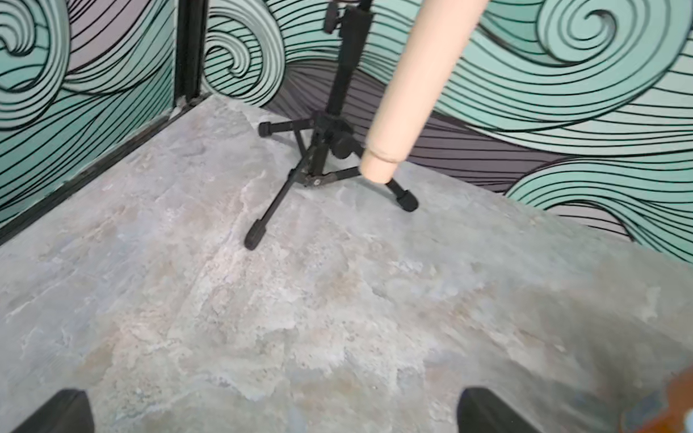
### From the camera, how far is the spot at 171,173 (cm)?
approximately 32.6 cm

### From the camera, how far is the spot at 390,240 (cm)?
approximately 36.0 cm

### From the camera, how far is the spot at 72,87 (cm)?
approximately 30.9 cm

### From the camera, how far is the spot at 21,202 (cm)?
approximately 29.1 cm

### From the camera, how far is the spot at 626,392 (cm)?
approximately 31.9 cm

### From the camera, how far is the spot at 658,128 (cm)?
approximately 48.7 cm

